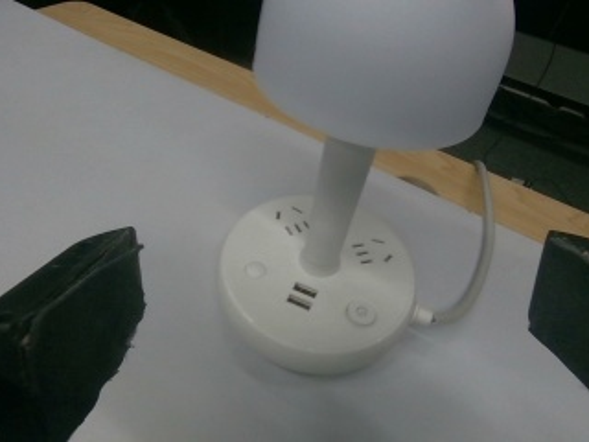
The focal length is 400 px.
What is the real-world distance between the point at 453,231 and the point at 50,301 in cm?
29.6

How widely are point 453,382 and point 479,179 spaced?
0.753 feet

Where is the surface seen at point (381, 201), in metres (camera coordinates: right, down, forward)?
(0.070, -0.016, 0.322)

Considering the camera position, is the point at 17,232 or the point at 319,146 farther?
the point at 319,146

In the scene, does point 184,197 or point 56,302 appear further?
point 184,197

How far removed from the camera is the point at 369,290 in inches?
8.85

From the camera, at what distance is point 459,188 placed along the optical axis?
14.91 inches

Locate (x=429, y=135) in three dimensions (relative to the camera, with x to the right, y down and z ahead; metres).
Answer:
(0.044, -0.028, 0.130)

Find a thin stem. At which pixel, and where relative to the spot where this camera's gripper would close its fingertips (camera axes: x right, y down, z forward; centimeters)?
(337, 203), offset (1.2, -1.5, 7.9)

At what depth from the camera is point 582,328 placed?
0.076m

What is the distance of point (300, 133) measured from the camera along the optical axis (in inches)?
14.77

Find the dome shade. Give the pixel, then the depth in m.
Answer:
(383, 63), 0.116 m

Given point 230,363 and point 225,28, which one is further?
point 225,28

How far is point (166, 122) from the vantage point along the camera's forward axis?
360 mm

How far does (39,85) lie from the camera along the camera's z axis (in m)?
0.375

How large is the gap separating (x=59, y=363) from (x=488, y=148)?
1848 mm

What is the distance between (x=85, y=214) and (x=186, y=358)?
0.131 meters

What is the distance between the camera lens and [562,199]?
1486mm

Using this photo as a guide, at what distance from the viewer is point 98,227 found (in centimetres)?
27.0
